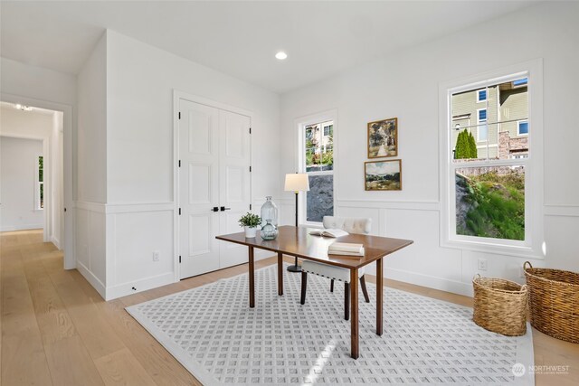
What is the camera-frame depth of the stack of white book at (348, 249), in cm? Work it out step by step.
Edge pixels: (328, 248), (364, 250)
Physical size parallel to the image plane ≈ 25.1 cm
Size in the image = sqrt((364 - 328)^2 + (250 - 248)^2) = 36 px
Focal length ≈ 260 px
Distance = focal length * physical size / size in the image = 260 * 25.1 / 36 = 181.3 cm
